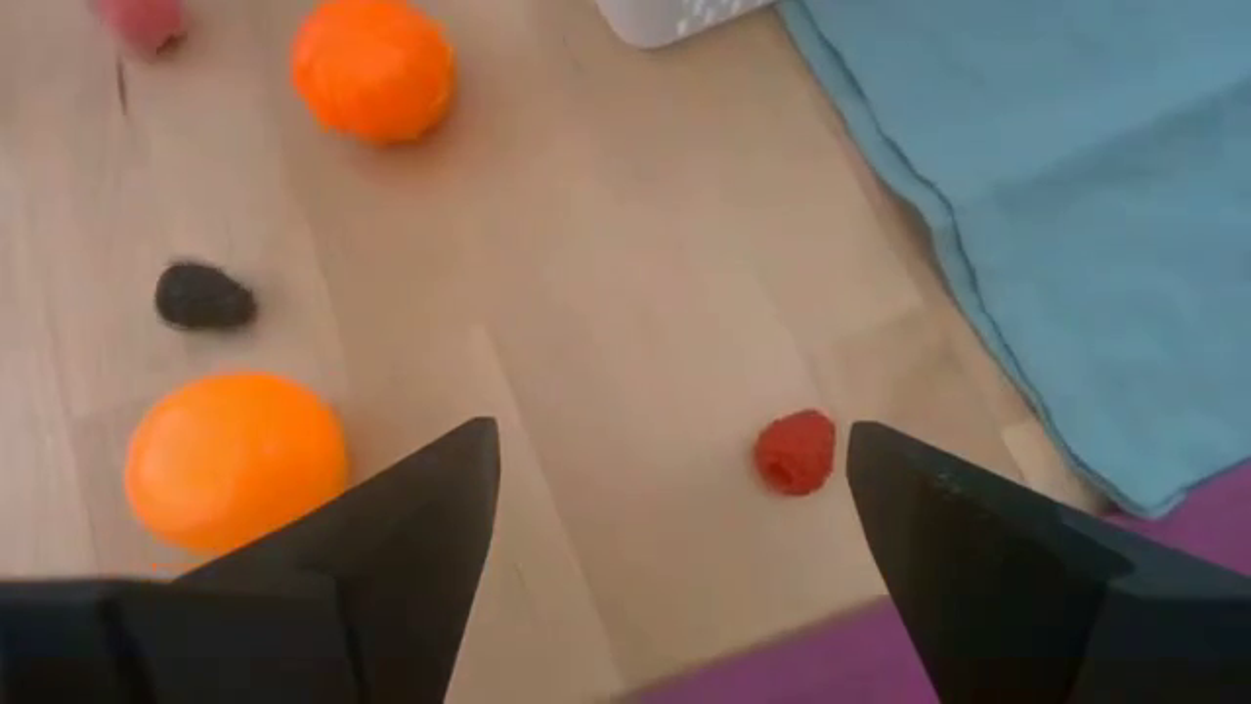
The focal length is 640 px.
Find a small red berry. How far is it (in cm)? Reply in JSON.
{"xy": [798, 450], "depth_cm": 18.7}
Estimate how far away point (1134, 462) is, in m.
0.192
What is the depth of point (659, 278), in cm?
21.9
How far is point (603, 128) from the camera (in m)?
0.234
